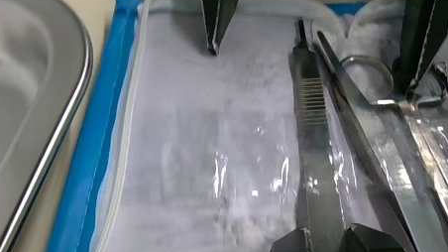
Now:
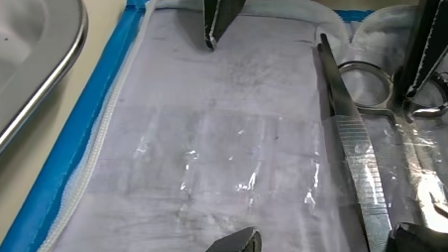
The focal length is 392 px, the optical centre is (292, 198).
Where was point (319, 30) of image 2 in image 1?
[315, 26]
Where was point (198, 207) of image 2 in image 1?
[236, 210]
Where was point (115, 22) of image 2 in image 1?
[106, 24]
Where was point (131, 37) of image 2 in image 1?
[130, 41]
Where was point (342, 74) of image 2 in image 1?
[345, 70]
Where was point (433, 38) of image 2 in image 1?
[431, 32]
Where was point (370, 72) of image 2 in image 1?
[370, 66]
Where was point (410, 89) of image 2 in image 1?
[413, 83]
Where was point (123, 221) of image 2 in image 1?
[162, 232]
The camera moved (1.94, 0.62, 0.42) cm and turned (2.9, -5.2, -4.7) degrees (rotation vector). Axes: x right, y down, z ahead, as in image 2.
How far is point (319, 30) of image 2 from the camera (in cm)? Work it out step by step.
Same point in image 1: (315, 26)
Lens distortion: small
With the camera's turn undone = (315, 26) rotated by (-2.9, 5.2, 4.7) degrees = (363, 51)
Parallax in x = 363 - 319 = 44 px
Pixels from centre = 363 - 292 = 71 px
Depth = (focal length × move right - pixels from centre × move ahead) / parallax = (392 × 1.94 - 71 × 0.42) / 44 = (760.48 - 29.82) / 44 = 730.66 / 44 = 16.6 cm
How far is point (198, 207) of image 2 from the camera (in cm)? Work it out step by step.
Same point in image 1: (236, 210)
Lens distortion: small
With the camera's turn undone = (236, 210) rotated by (-2.9, 5.2, 4.7) degrees = (270, 227)
Parallax in x = 270 - 198 = 72 px
Pixels from centre = 270 - 292 = -22 px
Depth = (focal length × move right - pixels from centre × move ahead) / parallax = (392 × 1.94 - (-22) × 0.42) / 72 = (760.48 - (-9.24)) / 72 = 769.72 / 72 = 10.7 cm
